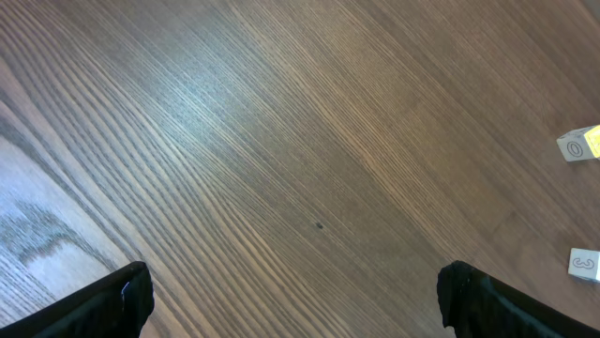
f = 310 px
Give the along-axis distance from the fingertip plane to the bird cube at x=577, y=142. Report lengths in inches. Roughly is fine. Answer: About 10 inches
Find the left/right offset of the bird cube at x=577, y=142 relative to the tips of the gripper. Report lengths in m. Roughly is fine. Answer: 0.32 meters to the right
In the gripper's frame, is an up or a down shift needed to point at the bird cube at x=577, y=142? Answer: Down
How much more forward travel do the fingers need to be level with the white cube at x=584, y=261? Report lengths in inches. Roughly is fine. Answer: About 7 inches
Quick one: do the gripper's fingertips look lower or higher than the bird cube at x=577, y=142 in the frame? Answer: Lower
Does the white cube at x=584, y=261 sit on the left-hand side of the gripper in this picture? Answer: No
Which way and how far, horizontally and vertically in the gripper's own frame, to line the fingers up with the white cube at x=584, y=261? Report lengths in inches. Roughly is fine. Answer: 12 inches to the right, 6 inches down
